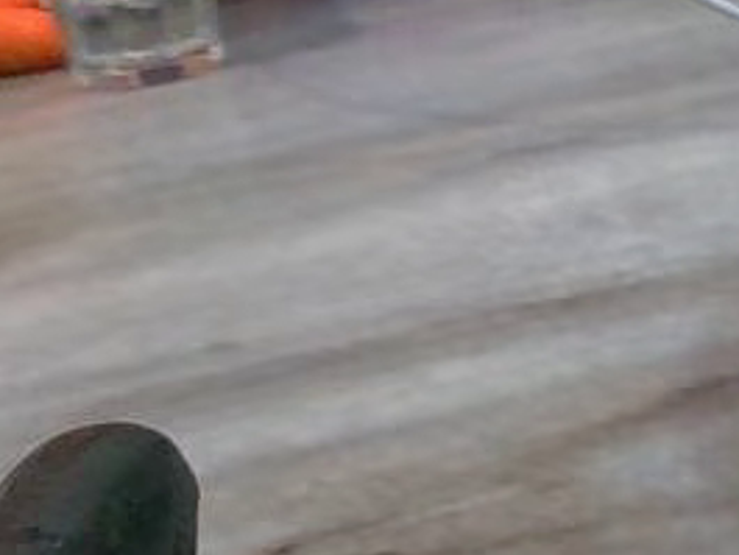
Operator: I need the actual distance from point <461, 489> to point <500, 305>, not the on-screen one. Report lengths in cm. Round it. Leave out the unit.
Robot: 7
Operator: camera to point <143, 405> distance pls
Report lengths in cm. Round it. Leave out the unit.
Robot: 24
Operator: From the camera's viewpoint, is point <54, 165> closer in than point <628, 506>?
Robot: no
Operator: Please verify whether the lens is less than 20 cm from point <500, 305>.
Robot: no
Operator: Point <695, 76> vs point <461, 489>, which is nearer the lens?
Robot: point <461, 489>
